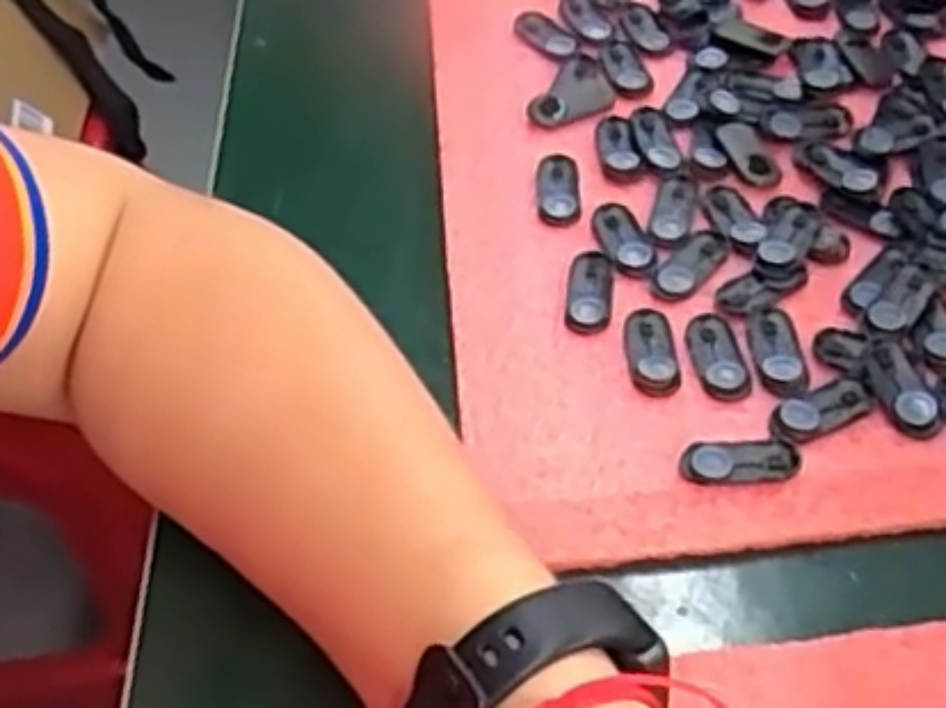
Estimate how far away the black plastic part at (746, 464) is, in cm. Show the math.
Opposite edges: (678, 465), (800, 459)
True size: about 3.3 cm
Size in pixels = sqrt((800 - 678)^2 + (465 - 459)^2) = 122 px
Focal length: about 1280 px
Distance from the camera = focal length * true size / size in pixels = 1280 * 3.3 / 122 = 34.6 cm
